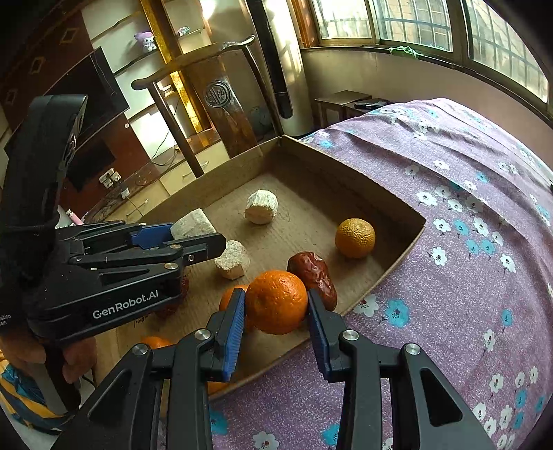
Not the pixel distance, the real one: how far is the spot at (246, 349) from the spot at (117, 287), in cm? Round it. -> ~11 centimetres
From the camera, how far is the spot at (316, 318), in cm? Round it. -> ~9 centimetres
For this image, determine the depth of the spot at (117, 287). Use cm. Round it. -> ~7 centimetres
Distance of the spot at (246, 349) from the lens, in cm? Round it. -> ~14 centimetres
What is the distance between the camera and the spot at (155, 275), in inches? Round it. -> ~3 inches
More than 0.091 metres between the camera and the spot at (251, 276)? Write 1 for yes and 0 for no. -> 1
